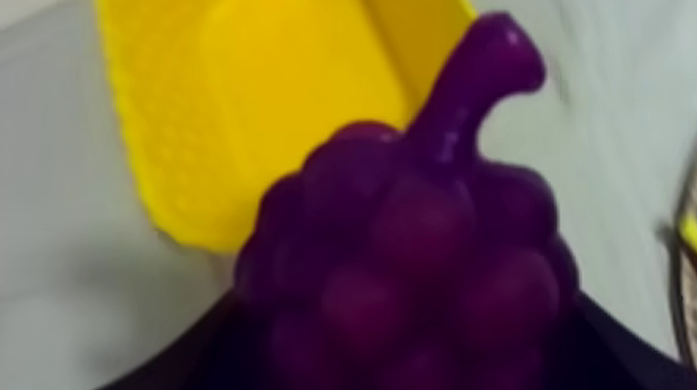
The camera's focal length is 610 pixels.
### Range to pixel (310, 107)?
A) 14 centimeters
B) 8 centimeters
C) 41 centimeters
D) 24 centimeters
C

### Give the 3D distance separating pixel (54, 365) and pixel (211, 148).
A) 90 centimeters
B) 21 centimeters
C) 43 centimeters
D) 10 centimeters
B

### What's the camera's distance to pixel (81, 22)?
A) 67 centimeters
B) 47 centimeters
C) 96 centimeters
D) 138 centimeters
B

### Tell me how far into the scene pixel (54, 365) sits, measured from the camera.
A) 41 centimeters
B) 27 centimeters
A

### Range to pixel (24, 217)?
A) 44 centimeters
B) 66 centimeters
A

### Pixel (177, 10) — depth?
A) 68 centimeters
B) 41 centimeters
B

### How far into the scene is pixel (581, 101), counting from the camera?
A) 38 centimeters
B) 19 centimeters
C) 27 centimeters
A

### Estimate the camera's range to pixel (211, 148).
A) 28 centimeters
B) 40 centimeters
B

